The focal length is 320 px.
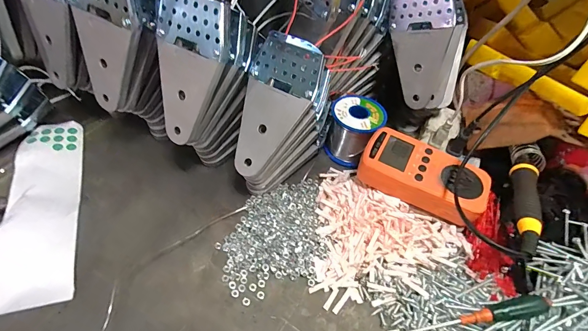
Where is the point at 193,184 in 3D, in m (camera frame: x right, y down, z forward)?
(-0.117, 0.022, 0.373)

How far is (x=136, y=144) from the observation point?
389mm

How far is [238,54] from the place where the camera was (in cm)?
29.6

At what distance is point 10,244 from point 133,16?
0.764 ft

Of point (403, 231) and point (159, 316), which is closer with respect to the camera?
point (159, 316)

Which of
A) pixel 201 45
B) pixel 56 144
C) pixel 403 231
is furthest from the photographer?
pixel 56 144

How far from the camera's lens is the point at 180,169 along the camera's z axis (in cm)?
38.1

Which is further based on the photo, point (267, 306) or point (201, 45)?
point (267, 306)

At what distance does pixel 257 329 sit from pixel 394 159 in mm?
212

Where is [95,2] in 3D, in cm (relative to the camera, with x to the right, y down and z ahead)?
(-16.9, -13.9, 27.3)

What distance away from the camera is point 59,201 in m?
0.333

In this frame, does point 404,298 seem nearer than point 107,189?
Yes

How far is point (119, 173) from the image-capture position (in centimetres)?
36.3

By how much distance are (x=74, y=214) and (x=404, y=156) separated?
349mm

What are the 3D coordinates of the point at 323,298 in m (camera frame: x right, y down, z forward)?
(0.028, 0.128, 0.307)

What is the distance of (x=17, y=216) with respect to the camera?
310 millimetres

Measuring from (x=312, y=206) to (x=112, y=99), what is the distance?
0.768 feet

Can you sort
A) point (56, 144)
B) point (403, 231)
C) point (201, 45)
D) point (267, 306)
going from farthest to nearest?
point (56, 144) → point (403, 231) → point (267, 306) → point (201, 45)

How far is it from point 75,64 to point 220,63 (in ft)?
0.558

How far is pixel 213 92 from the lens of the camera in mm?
296

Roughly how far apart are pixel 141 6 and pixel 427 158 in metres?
0.309

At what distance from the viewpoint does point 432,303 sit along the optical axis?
0.984 feet

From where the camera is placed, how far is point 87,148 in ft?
1.276
